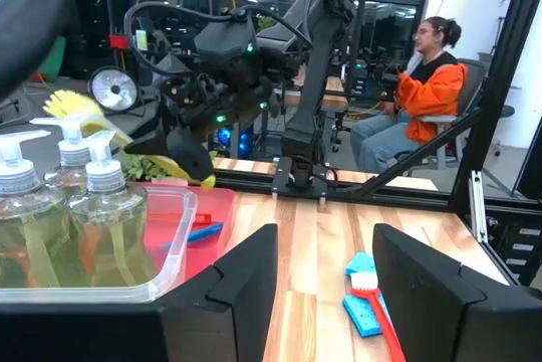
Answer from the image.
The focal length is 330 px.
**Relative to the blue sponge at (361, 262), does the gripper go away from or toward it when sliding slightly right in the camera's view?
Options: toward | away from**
toward

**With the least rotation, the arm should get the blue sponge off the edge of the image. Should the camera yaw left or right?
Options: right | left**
left

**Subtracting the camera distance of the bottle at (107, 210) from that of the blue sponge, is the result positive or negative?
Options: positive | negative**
positive

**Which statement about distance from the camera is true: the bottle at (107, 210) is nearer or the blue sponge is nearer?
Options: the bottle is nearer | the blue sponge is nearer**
the bottle is nearer

